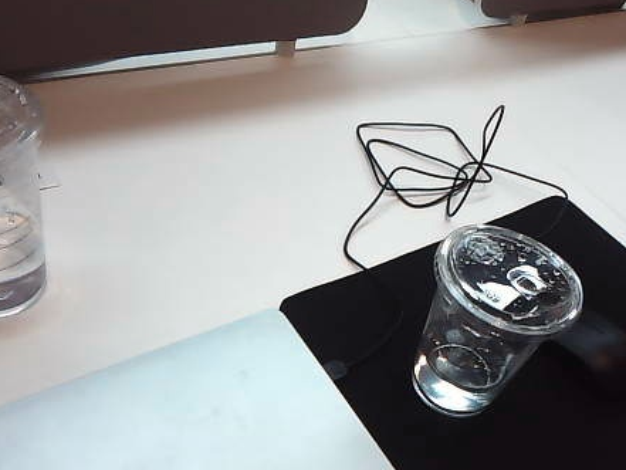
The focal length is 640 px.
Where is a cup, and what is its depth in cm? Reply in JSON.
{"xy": [507, 294], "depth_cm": 39.3}
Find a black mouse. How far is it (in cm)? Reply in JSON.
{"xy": [599, 345], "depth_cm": 51.2}
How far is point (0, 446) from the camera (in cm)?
37.4
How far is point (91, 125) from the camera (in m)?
0.61
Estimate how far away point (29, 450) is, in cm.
37.5
